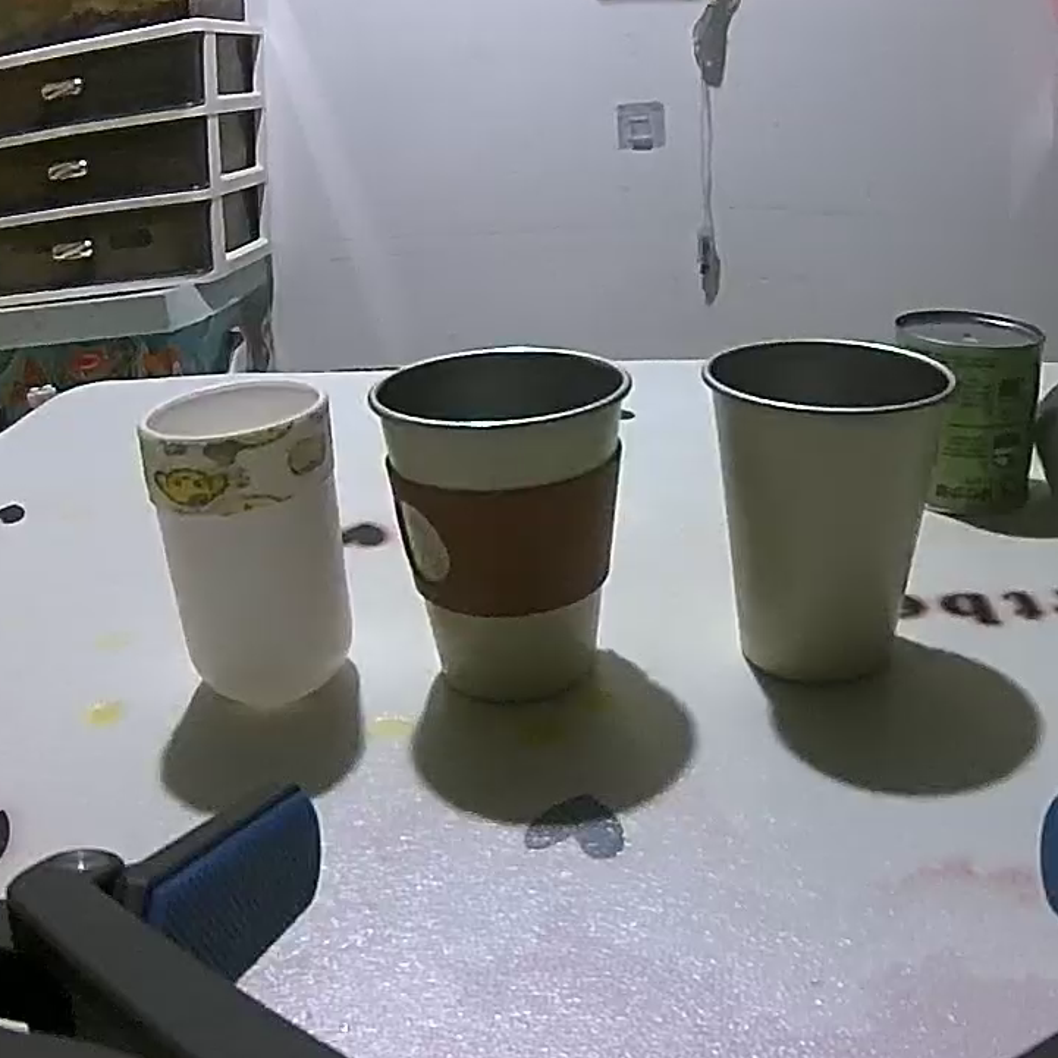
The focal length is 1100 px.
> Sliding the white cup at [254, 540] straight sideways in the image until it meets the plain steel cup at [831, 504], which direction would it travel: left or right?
right
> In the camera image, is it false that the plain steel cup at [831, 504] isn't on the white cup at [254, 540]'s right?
yes
